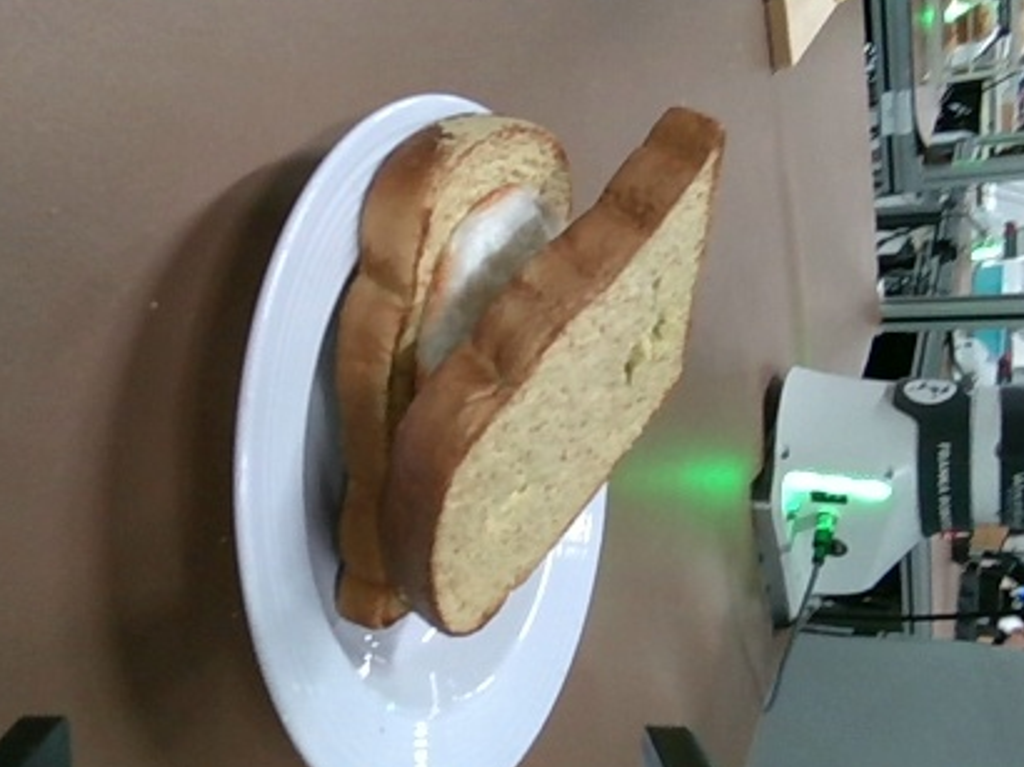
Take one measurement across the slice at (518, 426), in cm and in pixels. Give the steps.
Physical size ~ 14.7 cm
Opposite edges: (396, 580), (715, 180)
Size in the image = sqrt((715 - 396)**2 + (580 - 180)**2) = 512 px
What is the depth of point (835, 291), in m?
1.066
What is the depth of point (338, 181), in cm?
24.3
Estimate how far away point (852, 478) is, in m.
0.750
